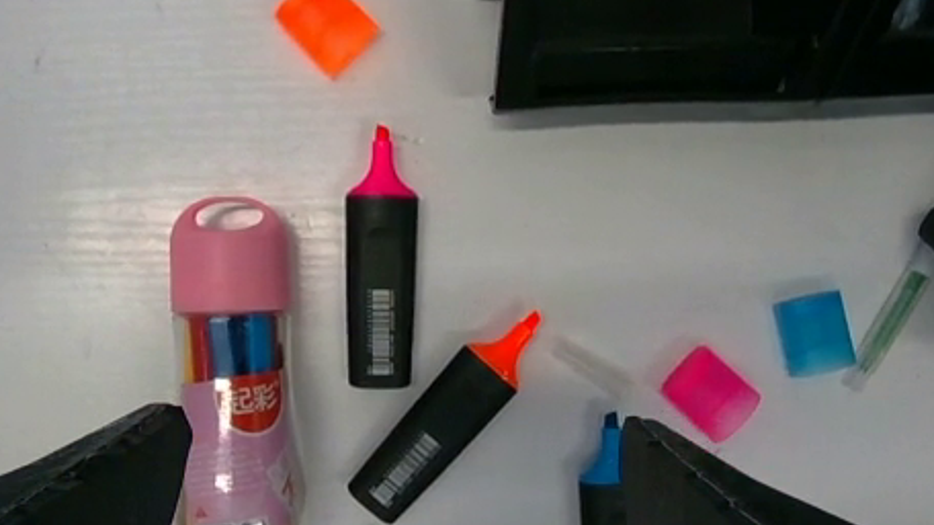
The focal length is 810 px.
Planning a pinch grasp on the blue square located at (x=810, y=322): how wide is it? 2.7 cm, roughly.
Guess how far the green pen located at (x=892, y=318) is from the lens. 32.9 cm, roughly.
